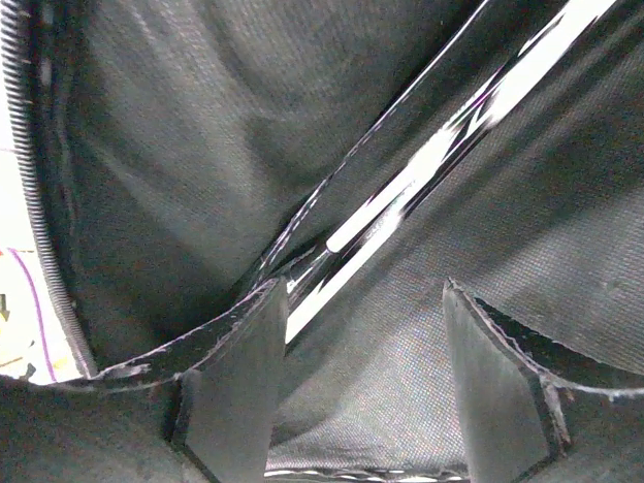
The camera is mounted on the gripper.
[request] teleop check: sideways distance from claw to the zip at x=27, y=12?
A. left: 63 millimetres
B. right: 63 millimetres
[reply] A. left: 63 millimetres
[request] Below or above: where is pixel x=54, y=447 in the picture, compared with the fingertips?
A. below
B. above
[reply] A. below
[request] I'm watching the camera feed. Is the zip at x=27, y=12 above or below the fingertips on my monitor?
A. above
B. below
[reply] A. above
